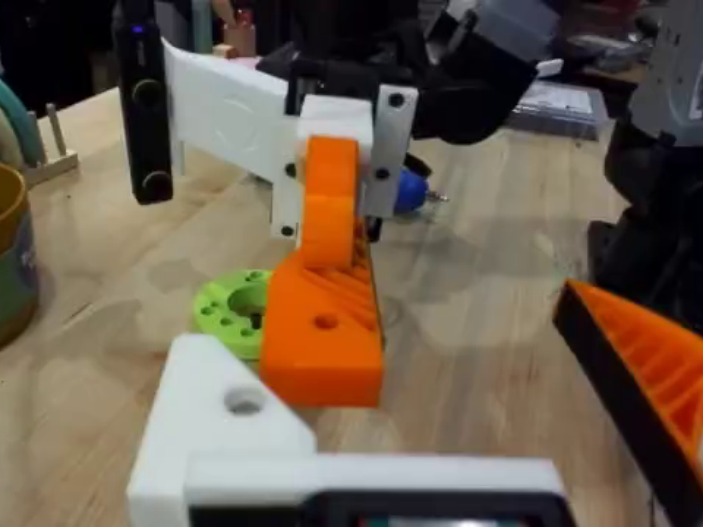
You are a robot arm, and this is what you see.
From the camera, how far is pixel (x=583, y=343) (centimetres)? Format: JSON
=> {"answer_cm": 20.5}
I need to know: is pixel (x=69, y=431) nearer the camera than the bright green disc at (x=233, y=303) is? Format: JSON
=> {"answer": true}
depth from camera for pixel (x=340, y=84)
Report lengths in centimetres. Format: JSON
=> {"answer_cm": 25.7}
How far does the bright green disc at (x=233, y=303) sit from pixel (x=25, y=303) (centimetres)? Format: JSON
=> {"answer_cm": 14.9}
